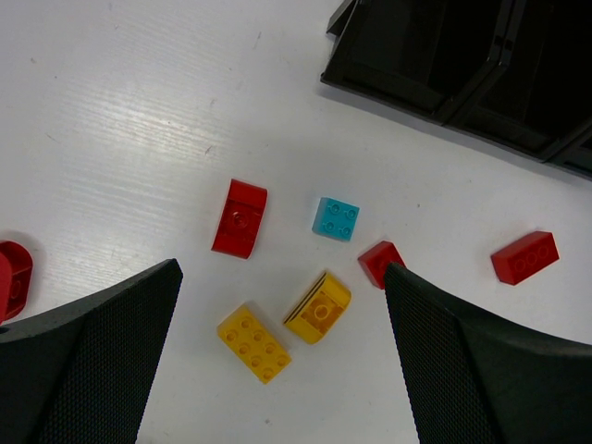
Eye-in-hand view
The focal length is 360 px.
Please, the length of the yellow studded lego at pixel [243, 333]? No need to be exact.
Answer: 66 millimeters
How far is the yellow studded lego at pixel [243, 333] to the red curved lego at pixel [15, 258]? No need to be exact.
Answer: 178 millimeters
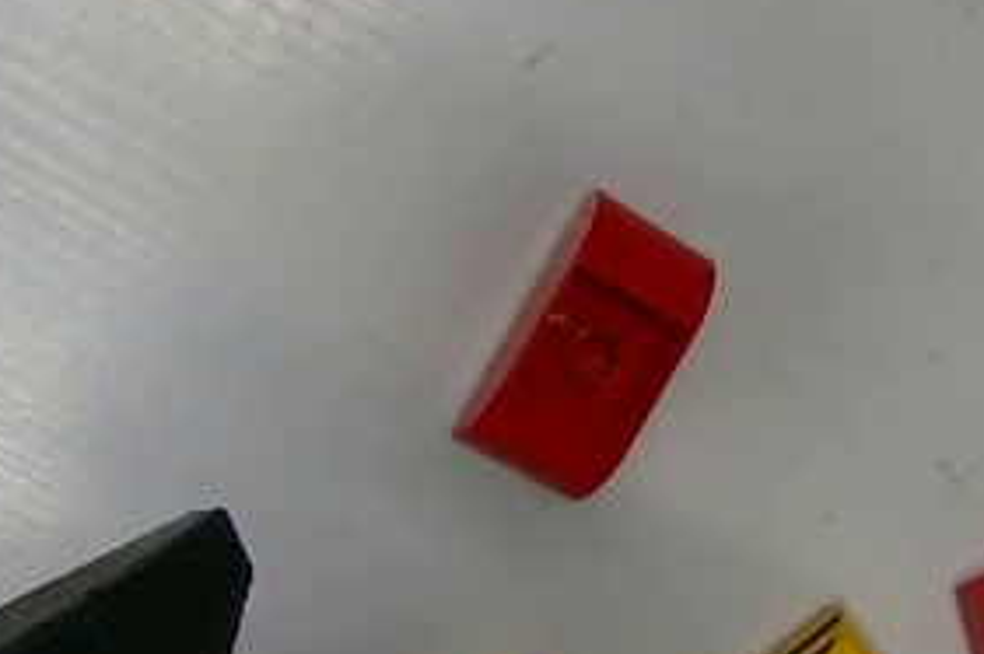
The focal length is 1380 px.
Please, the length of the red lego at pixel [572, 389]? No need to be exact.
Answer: 59 millimeters
